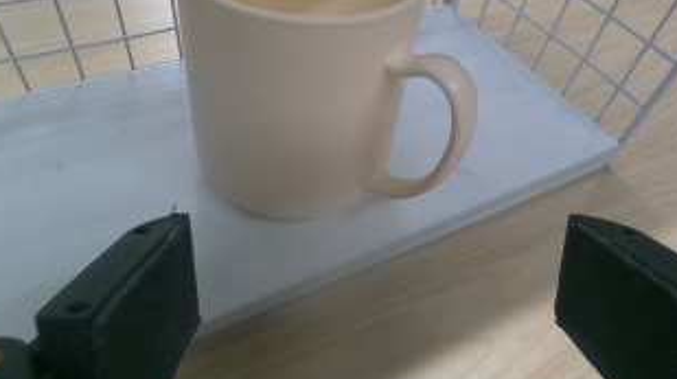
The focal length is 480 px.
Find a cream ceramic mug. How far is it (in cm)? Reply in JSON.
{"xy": [303, 79], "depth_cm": 13.9}
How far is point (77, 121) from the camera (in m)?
0.22
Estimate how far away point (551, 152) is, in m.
0.24
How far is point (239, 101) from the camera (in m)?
0.15
